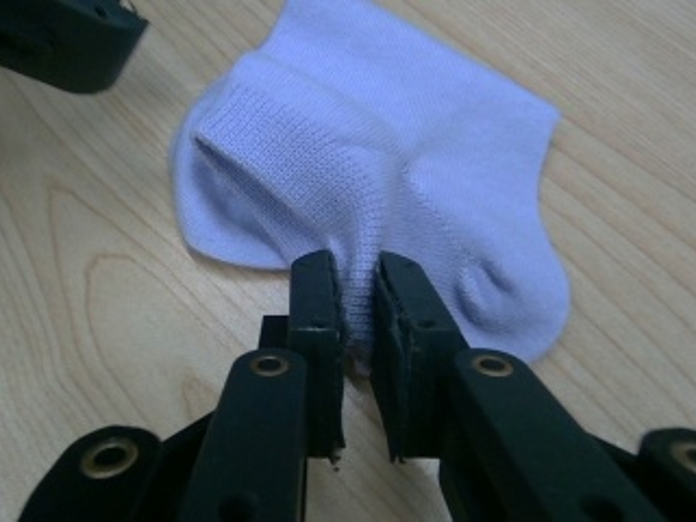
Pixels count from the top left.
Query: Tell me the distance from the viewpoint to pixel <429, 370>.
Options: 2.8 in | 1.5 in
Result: 2.8 in
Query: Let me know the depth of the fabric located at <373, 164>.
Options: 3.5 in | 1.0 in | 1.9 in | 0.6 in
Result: 3.5 in
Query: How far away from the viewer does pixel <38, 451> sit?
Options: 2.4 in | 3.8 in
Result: 3.8 in
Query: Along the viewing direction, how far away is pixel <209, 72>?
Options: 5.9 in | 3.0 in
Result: 5.9 in
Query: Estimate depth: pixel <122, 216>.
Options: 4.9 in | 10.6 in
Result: 4.9 in
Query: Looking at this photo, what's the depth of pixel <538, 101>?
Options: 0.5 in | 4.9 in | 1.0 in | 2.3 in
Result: 4.9 in
